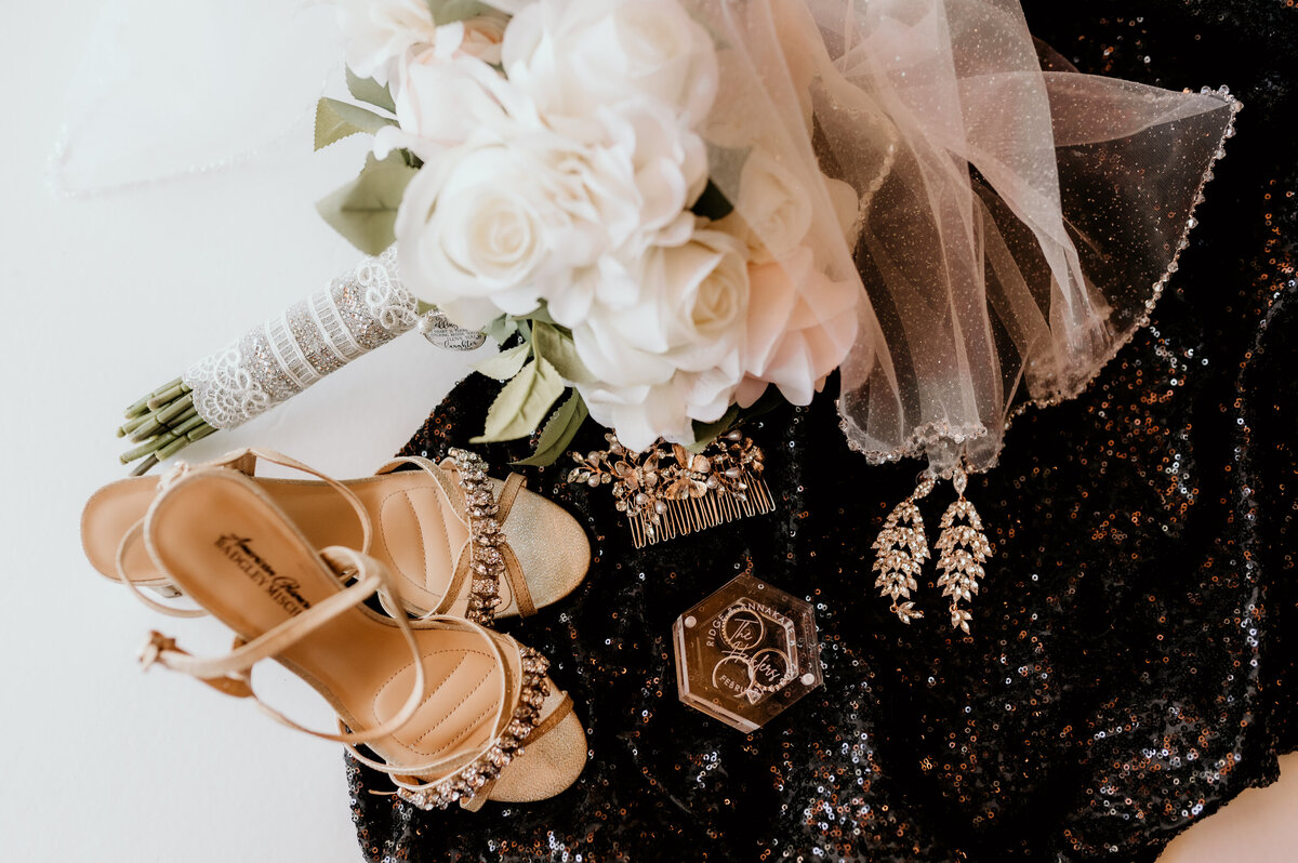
To fit around the gold chandelier earring at [961, 553], the fingers should spread 0.9 inches.
Regardless of how they appear in the image, the bigger of the white lace ribbon wrap and the gold chandelier earring at [961, 553] is the white lace ribbon wrap.
Edge to edge, the hexagonal acrylic ring box spans 2.5 inches.
At its longest, the open-toe sandal at [409, 531] measures roughly 9.1 inches.
Lengthwise, the gold hair comb comes in at around 3.8 inches.
The real-world width of the white lace ribbon wrap is close to 1.4 inches.
The camera depth at the gold chandelier earring at [961, 553] is 18.3 inches.
